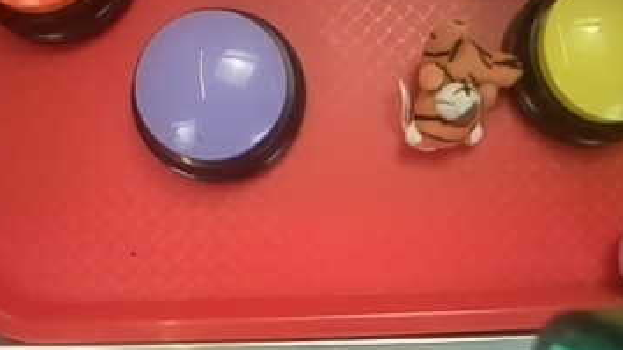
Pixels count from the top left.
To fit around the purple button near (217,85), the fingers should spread 8 centimetres.
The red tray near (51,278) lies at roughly 28 centimetres from the camera.
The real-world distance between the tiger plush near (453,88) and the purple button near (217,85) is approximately 11 centimetres.
